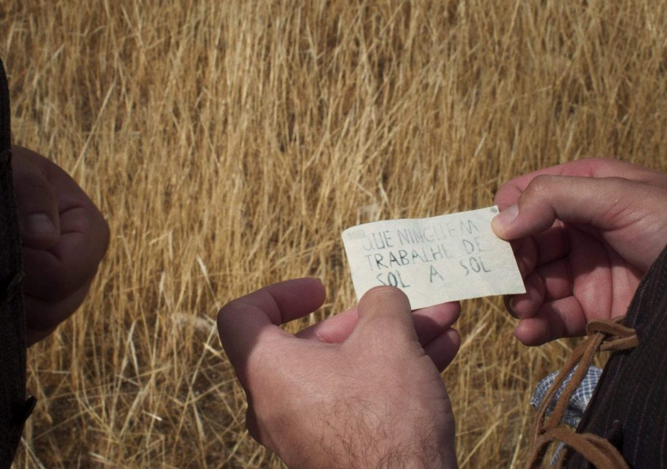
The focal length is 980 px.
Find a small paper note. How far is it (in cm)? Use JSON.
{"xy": [434, 258], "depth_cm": 50.8}
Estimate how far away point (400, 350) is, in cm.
44.5
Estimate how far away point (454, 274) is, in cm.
50.6
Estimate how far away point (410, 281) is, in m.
0.499
